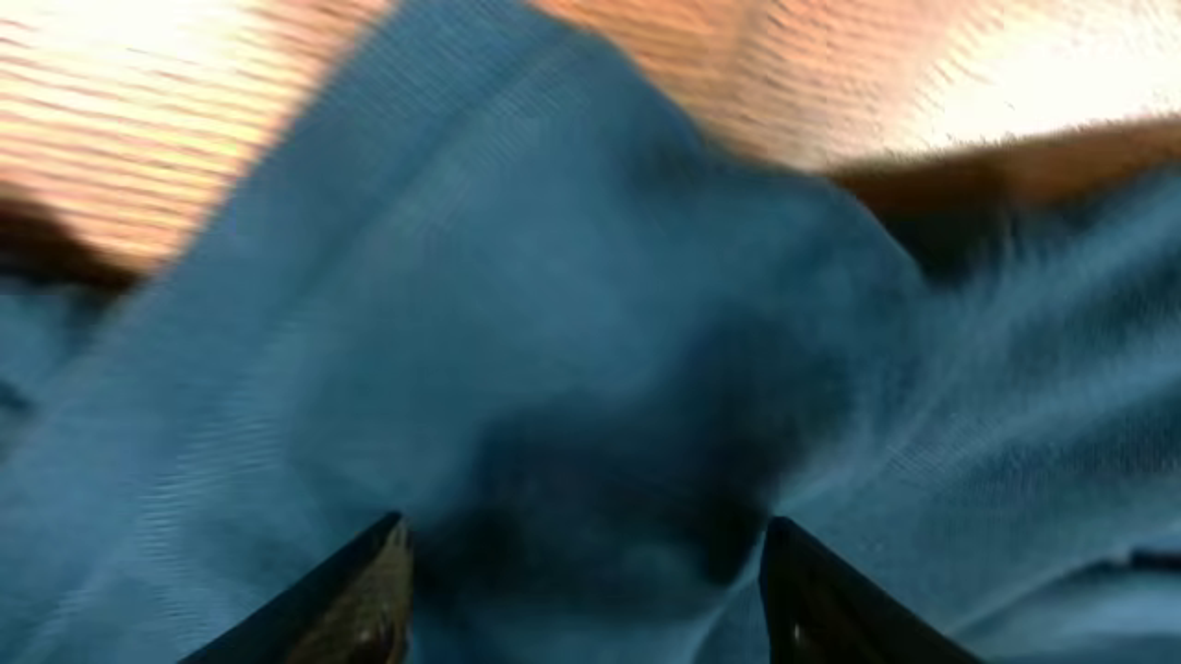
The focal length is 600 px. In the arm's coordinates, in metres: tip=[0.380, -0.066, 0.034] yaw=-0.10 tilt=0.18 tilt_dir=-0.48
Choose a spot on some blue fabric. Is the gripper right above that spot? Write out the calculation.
Blue fabric: pixel (563, 338)
Spot straight below the gripper: (563, 432)
Error right in the image ~ 0.000 m
Error up in the image ~ 0.020 m
Image right, in the arm's axes = (cos(yaw), sin(yaw)) = (cos(-0.10), sin(-0.10)) = (0.995, -0.100)
Image up, in the arm's axes = (-sin(yaw), cos(yaw)) = (0.100, 0.995)
Move = error right * image right + error up * image up = 0.000 * (0.995, -0.100) + 0.020 * (0.100, 0.995) = (0.002, 0.020) m
New position = tip + move = (0.380, -0.066) + (0.002, 0.020) = (0.382, -0.046) m
Distance to move = sqrt(0.002**2 + 0.020**2) = 0.02010 m
Lined up (within 0.02 m)? 0.02010 >= 0.02, so no
